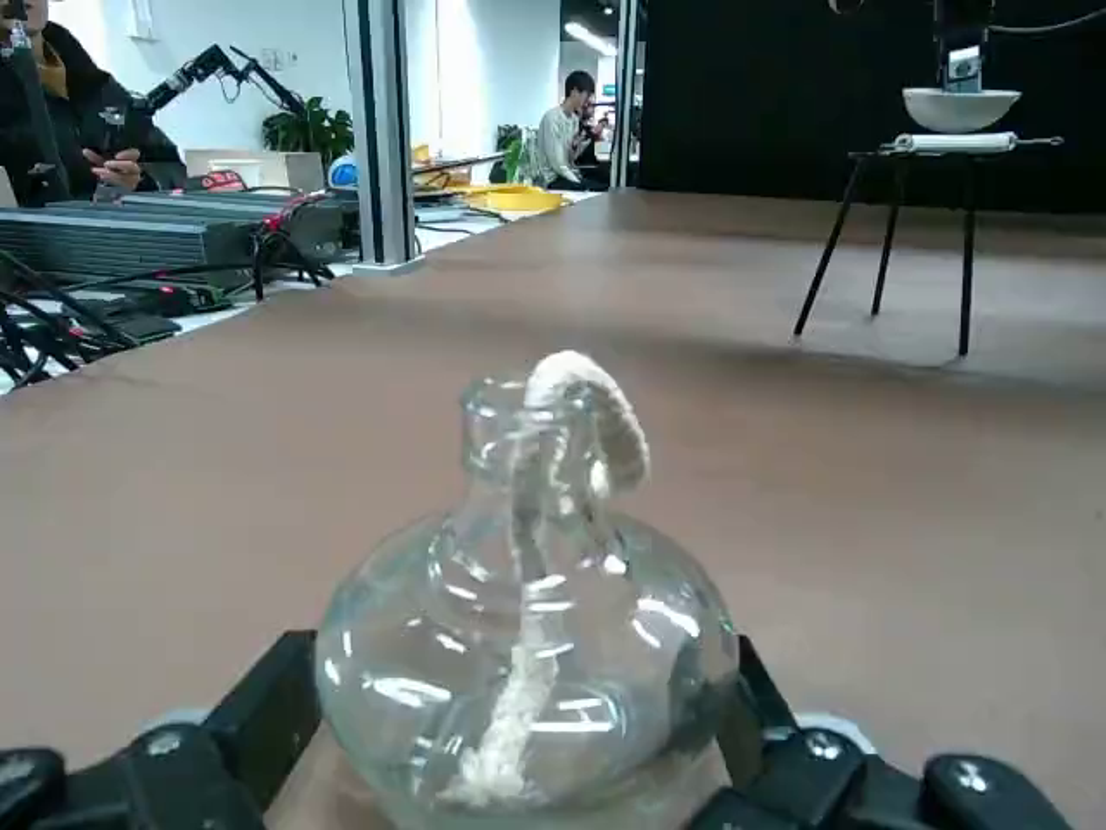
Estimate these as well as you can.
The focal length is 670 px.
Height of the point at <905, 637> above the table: 0.000 m
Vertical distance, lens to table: 0.132 m
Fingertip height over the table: 0.023 m
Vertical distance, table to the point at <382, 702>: 0.049 m
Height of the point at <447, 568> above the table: 0.063 m
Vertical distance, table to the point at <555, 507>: 0.072 m
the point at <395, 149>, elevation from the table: 0.114 m
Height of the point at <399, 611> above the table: 0.057 m
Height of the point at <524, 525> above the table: 0.070 m
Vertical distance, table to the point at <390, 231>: 0.041 m
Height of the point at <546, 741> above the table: 0.049 m
